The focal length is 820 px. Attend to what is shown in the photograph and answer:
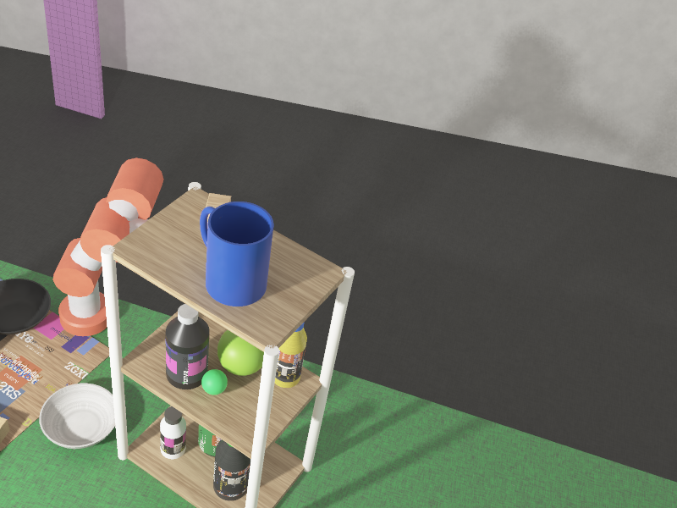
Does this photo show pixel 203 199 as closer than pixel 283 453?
Yes

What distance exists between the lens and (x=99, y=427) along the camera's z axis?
1.520 metres

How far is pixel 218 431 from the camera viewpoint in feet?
4.086

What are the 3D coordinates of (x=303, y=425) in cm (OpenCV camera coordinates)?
(-6.8, 33.2, 159.1)

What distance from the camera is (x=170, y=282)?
1.105 meters

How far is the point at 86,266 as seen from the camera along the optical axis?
1.551 metres

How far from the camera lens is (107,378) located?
160.6cm

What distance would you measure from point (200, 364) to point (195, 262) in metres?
0.202

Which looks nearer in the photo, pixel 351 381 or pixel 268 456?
pixel 268 456

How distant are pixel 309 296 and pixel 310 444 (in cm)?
43.6

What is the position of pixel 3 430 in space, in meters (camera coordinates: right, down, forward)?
(-0.598, 0.315, 1.468)

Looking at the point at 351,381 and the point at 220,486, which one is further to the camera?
the point at 351,381

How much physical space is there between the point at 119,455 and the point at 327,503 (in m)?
0.384

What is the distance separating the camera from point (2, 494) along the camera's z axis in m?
1.406

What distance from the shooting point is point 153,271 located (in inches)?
43.89

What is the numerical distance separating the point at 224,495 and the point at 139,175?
575 mm

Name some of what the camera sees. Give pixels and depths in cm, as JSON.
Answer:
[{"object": "bowl", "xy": [78, 416], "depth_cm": 153.2}, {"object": "bottle", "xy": [291, 359], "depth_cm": 127.0}]

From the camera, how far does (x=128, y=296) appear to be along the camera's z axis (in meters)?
2.876
